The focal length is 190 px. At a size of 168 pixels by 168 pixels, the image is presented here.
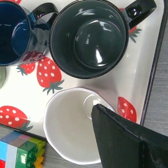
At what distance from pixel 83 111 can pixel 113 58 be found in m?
0.089

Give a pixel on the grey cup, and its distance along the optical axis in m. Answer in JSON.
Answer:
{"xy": [88, 38], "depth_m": 0.300}

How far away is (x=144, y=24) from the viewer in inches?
11.35

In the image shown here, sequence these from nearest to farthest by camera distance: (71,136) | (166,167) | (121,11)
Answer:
(166,167) < (121,11) < (71,136)

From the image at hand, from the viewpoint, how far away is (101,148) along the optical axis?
129 millimetres

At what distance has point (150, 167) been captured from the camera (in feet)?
0.244

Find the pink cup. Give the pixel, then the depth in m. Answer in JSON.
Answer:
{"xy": [72, 125], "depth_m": 0.247}

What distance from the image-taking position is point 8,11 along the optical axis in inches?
10.41

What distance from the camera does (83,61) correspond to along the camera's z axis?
0.303 metres

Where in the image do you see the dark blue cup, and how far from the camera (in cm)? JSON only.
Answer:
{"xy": [3, 34], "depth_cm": 29.9}

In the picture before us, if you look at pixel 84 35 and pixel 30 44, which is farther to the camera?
pixel 84 35

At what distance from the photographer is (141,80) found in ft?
0.974

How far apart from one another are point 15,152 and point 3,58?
0.150 meters

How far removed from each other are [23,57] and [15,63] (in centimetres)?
1.3

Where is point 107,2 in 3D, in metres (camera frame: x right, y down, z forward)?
(0.024, -0.086, 0.212)

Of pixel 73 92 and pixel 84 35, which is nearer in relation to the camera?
pixel 73 92

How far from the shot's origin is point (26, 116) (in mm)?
348

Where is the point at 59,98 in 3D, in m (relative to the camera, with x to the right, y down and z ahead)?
(-0.028, 0.016, 0.216)

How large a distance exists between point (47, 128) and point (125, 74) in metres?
0.148

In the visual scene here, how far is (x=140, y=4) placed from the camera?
21.8 centimetres
